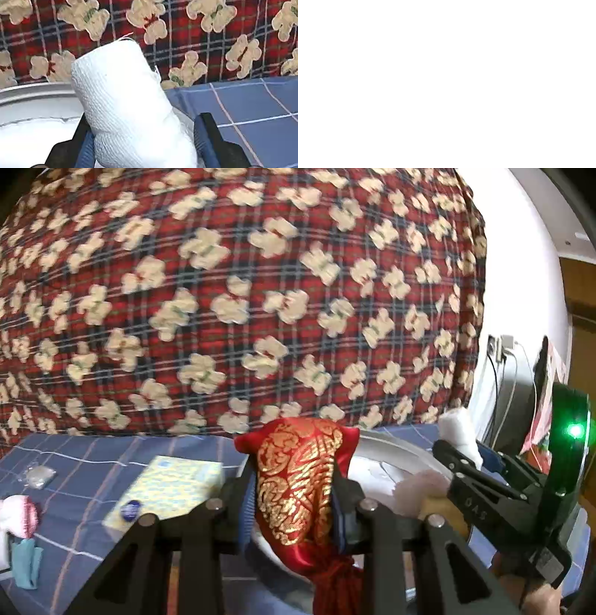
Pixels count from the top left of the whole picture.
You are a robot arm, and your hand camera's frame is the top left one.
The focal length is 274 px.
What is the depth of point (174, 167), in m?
0.091
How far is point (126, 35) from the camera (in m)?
0.399
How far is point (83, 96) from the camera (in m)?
0.101
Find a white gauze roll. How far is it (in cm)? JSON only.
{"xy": [138, 134], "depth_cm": 9.3}
